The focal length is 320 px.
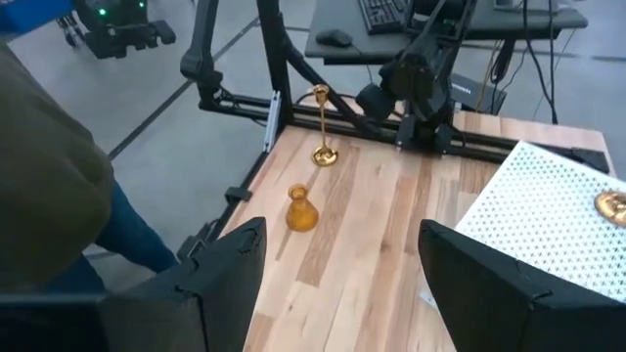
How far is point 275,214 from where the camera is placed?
0.68 metres

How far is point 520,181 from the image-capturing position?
52.6 centimetres

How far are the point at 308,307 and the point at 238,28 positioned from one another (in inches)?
116.60

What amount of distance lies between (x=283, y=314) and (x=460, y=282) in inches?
20.41

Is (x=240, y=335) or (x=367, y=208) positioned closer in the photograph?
(x=240, y=335)

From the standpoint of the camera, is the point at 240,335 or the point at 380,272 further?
the point at 380,272

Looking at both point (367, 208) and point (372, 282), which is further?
point (367, 208)

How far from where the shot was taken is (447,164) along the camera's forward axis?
741mm

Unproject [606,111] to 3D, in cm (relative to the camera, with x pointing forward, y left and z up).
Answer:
(211.0, -197.5, 44.3)

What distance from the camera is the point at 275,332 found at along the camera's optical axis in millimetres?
526

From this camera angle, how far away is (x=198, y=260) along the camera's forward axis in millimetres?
74

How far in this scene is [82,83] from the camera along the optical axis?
2531 mm

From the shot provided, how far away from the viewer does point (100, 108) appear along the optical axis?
2301 mm

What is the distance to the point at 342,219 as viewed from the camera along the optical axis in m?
0.66

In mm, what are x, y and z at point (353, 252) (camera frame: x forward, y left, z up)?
(612, -78, -145)

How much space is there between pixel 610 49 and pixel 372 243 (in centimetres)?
324.8

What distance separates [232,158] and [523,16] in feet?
4.96

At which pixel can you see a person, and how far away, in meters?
(49, 186), 0.638 meters
